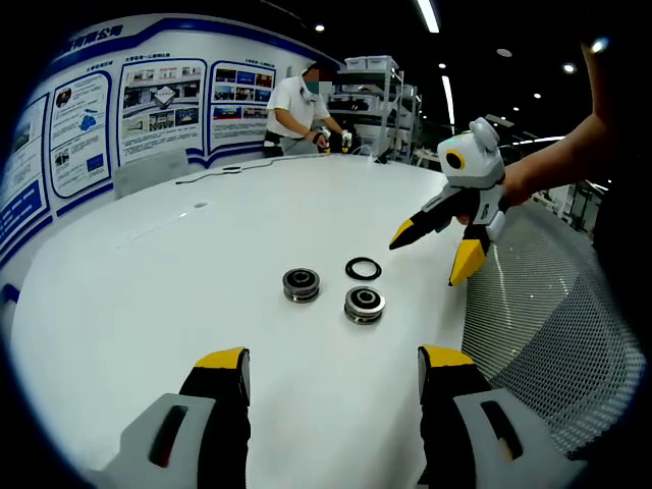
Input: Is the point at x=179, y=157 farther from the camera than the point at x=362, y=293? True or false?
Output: True.
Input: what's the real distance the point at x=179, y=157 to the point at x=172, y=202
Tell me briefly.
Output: Best guess: 0.573 meters.
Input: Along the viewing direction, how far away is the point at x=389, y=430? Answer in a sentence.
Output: It's roughly 0.115 meters from the lens.
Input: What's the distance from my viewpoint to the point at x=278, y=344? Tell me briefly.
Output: Roughly 0.182 meters from the viewpoint.
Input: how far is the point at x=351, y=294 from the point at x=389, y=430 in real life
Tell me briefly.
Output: Close to 0.141 meters.
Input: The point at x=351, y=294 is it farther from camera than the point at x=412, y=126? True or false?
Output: False.
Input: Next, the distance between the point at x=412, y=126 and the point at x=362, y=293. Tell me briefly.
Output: 3.639 meters
